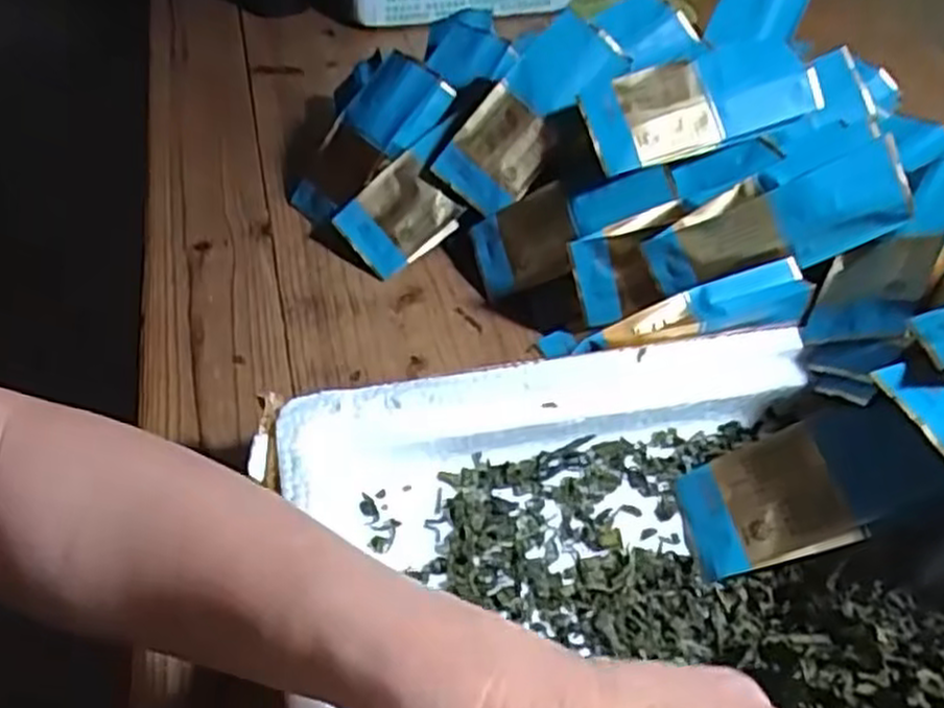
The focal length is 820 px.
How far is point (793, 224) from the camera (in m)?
0.422
